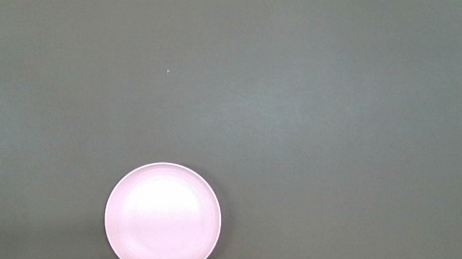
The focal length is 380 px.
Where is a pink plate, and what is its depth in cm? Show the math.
Pixel: (162, 212)
Edge pixels: (105, 220), (220, 220)
Span in pixels = 220 − 105 = 115 px
Physical span ≈ 19.6 cm
Depth = focal length × physical span ÷ span in pixels = 380 × 19.6 ÷ 115 = 64.8 cm
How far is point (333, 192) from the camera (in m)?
0.671
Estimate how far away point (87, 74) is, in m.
0.659
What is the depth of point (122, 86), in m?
0.660
